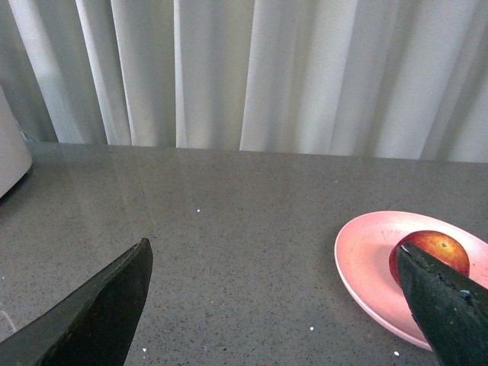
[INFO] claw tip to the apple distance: 0.33 m
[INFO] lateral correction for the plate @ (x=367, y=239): right
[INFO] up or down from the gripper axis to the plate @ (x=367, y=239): down
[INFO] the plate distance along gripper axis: 0.28 m
